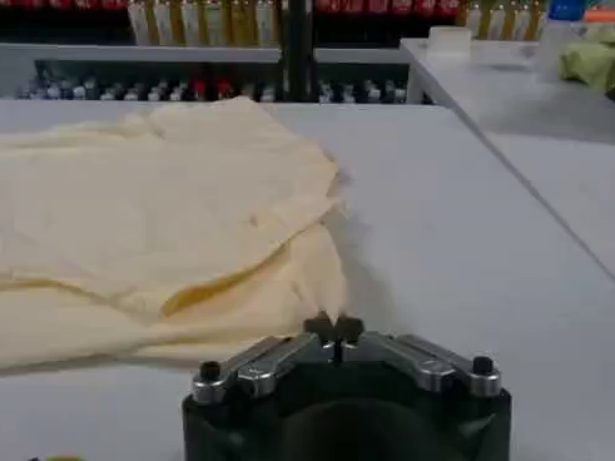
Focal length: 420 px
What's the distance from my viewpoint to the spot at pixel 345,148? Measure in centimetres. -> 46.6 centimetres.
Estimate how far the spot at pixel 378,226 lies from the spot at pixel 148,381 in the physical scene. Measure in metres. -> 0.202 metres.
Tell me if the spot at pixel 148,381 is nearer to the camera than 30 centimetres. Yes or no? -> Yes.
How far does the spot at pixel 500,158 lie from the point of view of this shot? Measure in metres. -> 0.468 metres.
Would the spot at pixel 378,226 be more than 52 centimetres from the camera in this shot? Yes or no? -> No.
